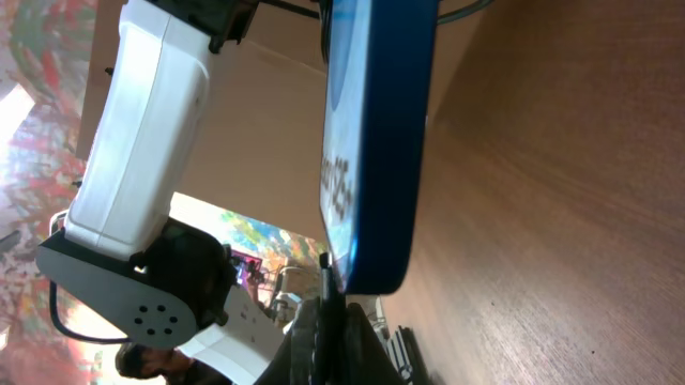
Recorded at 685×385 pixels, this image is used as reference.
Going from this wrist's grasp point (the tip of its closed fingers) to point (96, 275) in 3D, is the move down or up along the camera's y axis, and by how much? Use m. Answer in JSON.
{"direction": "down", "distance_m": 0.027}

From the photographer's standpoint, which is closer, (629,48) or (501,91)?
(629,48)

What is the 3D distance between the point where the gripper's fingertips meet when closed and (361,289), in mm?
58

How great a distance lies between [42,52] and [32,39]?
9.8 centimetres

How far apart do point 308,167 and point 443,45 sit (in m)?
0.421

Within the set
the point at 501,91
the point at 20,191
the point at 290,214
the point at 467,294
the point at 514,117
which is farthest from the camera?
the point at 20,191

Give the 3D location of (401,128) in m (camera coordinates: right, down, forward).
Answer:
(0.007, -0.007, 0.039)

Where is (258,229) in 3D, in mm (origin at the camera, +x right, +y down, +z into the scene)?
(-689, 325, 2958)

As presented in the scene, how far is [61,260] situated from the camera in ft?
0.806

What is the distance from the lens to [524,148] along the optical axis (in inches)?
18.62

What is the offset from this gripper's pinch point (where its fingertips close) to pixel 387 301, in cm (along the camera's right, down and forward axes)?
(10.1, 19.5, 63.0)

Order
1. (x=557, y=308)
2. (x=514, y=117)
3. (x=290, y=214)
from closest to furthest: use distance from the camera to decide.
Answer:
(x=557, y=308) → (x=514, y=117) → (x=290, y=214)

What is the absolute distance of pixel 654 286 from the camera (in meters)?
0.270

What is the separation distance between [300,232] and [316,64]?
1.429 feet

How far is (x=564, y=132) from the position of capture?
415mm

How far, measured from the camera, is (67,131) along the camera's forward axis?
2.649 metres

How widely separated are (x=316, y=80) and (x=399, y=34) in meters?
0.797

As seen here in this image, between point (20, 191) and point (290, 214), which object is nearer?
point (290, 214)

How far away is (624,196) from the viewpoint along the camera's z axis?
1.040 ft

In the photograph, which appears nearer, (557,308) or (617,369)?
(617,369)

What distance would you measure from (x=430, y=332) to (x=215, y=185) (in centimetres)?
63.3

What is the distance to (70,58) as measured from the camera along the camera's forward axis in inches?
97.73

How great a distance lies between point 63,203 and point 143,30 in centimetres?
339.9

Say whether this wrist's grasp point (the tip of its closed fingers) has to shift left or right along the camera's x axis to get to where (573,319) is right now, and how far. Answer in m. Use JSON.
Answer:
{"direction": "right", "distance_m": 0.220}

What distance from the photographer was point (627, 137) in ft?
1.095

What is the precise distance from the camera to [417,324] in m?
0.583

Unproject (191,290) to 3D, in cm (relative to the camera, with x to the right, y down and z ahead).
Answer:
(-12.0, 8.0, 28.1)
